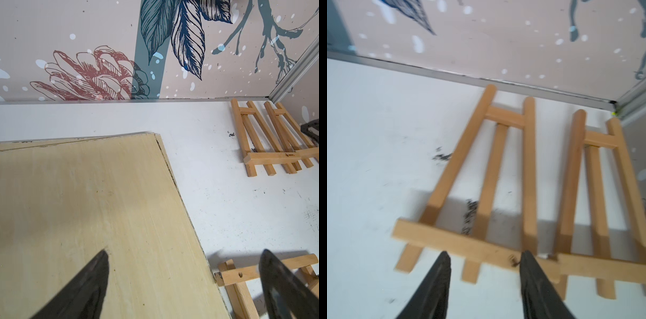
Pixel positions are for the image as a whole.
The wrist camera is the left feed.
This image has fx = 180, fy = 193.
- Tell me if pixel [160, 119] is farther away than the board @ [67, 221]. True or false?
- True
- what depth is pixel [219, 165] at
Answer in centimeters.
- 45.3 centimeters
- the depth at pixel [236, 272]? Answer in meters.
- 0.286 meters
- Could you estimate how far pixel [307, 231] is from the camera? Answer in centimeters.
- 41.0 centimeters
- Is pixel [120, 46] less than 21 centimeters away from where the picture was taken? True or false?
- False
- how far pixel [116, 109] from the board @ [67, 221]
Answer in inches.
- 10.6 inches
